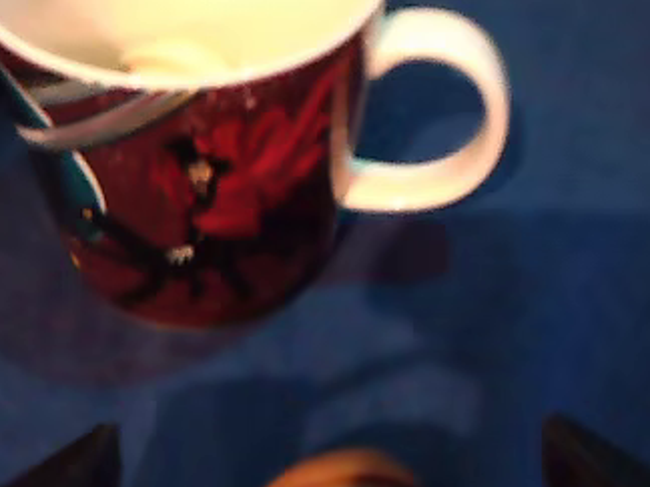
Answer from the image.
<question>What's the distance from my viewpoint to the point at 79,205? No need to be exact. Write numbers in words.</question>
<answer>one hundred eighty-one millimetres</answer>
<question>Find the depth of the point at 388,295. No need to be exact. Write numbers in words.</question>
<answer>two hundred thirteen millimetres</answer>
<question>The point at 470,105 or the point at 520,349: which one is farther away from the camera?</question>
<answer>the point at 470,105</answer>
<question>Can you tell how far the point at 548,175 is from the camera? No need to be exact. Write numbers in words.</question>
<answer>two hundred thirty-nine millimetres</answer>
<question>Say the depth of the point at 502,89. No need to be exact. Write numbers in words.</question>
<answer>one hundred eighty millimetres</answer>
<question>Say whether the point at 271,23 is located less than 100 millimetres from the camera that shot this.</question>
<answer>no</answer>
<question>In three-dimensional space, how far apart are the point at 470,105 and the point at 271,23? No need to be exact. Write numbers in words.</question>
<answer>seventy-two millimetres</answer>
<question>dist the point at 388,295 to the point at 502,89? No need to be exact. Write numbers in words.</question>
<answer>fifty-seven millimetres</answer>
